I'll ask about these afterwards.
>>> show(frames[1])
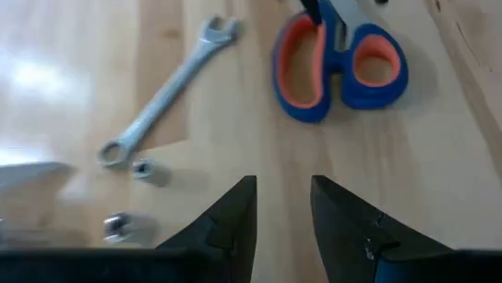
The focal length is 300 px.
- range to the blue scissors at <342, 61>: 18 centimeters.
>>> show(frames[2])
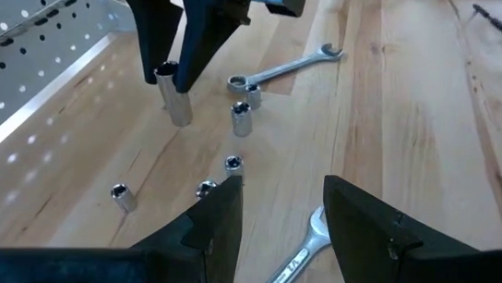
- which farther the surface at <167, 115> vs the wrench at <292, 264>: The surface at <167, 115>.
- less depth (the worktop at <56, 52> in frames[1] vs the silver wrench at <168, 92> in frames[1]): The silver wrench.
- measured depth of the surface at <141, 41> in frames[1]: 25 centimeters.
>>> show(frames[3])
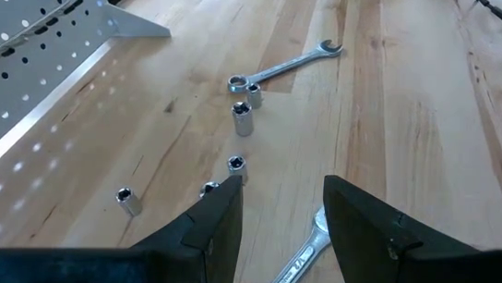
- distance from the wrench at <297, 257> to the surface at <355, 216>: 12 centimeters.
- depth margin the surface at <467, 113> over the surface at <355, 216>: 17 centimeters.
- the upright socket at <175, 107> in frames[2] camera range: 25 centimeters.
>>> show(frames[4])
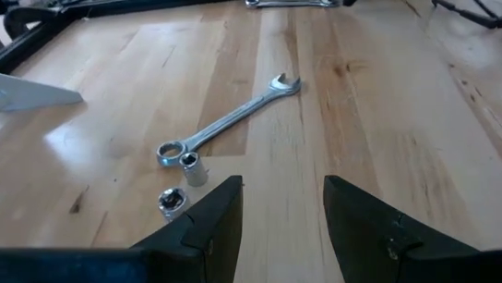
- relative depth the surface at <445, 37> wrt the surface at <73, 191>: 7 centimeters.
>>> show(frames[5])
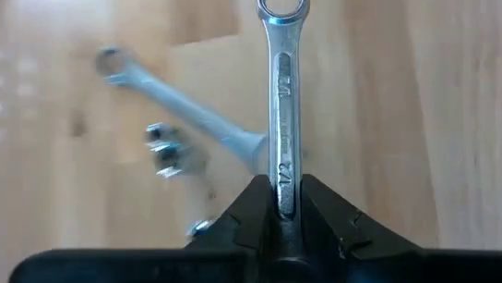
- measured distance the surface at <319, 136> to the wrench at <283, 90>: 6 centimeters.
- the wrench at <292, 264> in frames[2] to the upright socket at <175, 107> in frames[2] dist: 15 centimeters.
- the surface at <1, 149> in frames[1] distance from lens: 25 centimeters.
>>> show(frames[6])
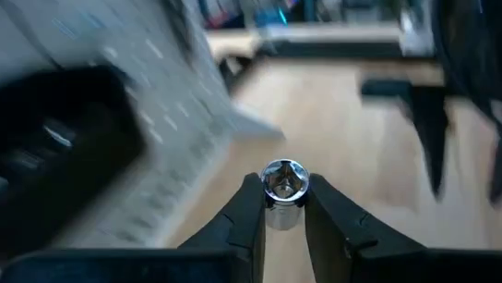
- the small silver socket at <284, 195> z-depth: 10 centimeters.
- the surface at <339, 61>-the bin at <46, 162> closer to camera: The bin at <46, 162>.
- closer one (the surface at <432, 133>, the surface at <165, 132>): The surface at <432, 133>.
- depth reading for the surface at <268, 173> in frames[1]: 18 centimeters.
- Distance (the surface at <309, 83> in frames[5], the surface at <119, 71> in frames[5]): 12 centimeters.
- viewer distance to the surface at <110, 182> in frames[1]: 21 centimeters.
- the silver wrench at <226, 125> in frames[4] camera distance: 24 centimeters.
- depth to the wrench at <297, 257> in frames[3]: 19 centimeters.
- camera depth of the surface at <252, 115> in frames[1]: 19 centimeters.
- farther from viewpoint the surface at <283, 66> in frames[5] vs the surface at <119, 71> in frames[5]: The surface at <119, 71> in frames[5].
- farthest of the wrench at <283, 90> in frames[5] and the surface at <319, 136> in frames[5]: The surface at <319, 136> in frames[5].
